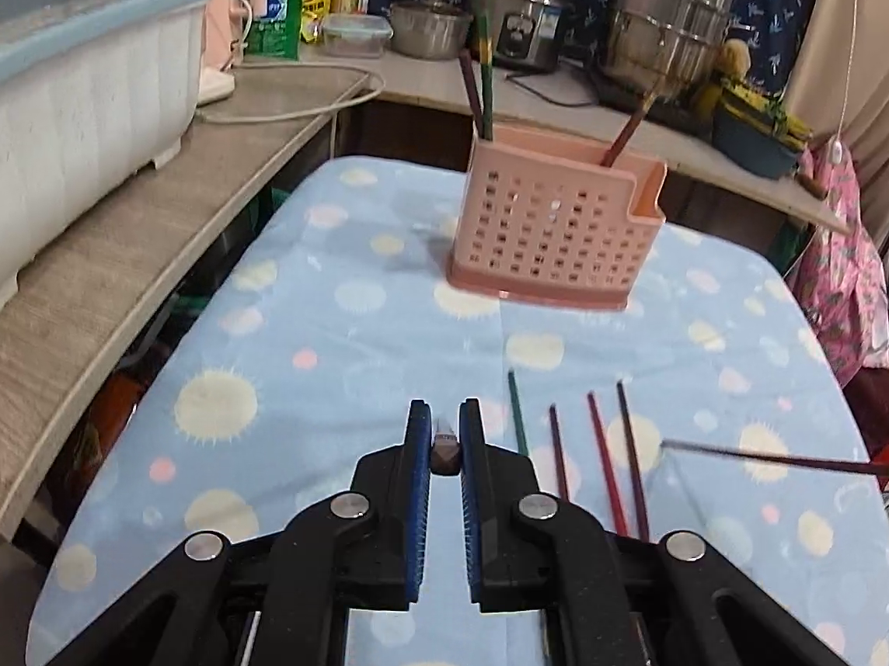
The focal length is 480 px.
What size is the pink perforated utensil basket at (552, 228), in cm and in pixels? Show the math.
Real size ≈ 16.1 cm
Edge pixels: (543, 303), (577, 137)
Size in the image = √((577 − 543)² + (303 − 137)²) = 169 px
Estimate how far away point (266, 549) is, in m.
0.067
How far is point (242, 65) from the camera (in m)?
0.697
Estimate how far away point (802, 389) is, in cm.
40.8
